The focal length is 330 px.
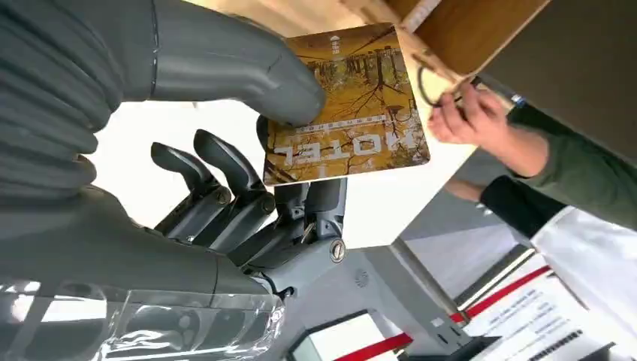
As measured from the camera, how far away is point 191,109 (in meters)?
0.284

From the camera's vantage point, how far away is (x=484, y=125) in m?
0.488

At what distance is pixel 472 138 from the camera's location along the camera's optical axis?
510 mm

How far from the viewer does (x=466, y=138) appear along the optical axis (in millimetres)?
506

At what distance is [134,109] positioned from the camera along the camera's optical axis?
0.260 metres

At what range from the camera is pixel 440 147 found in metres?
0.559

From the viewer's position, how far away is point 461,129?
49.0cm

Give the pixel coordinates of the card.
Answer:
[346, 105]

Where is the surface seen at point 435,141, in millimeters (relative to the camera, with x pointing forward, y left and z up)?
(535, -192, 67)

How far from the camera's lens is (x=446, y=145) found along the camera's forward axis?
56.4 cm
